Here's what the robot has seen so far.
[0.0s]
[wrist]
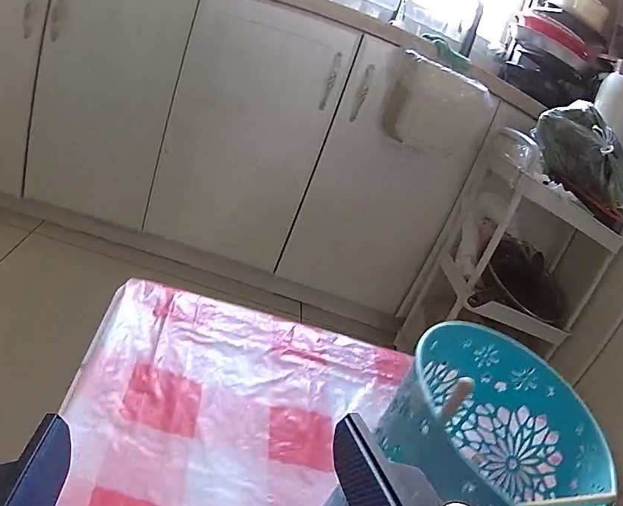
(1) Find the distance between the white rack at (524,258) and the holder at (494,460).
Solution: 38.6 inches
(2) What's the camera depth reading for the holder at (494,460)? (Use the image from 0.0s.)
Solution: 9.4 inches
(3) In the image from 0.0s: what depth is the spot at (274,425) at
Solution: 12.9 inches
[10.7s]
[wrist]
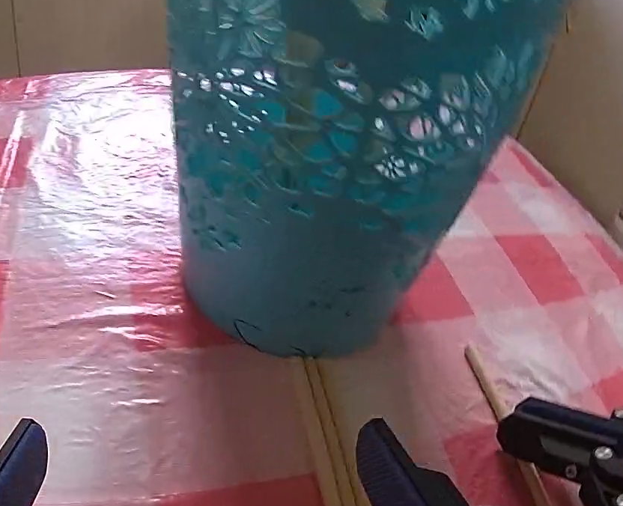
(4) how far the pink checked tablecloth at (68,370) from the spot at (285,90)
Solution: 4.7 inches
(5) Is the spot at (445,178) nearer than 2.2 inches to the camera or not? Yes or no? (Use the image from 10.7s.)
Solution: no
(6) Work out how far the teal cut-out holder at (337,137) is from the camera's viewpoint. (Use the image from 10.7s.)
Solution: 4.3 inches
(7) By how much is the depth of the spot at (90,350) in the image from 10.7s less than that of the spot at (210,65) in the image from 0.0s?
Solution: 32.7 inches
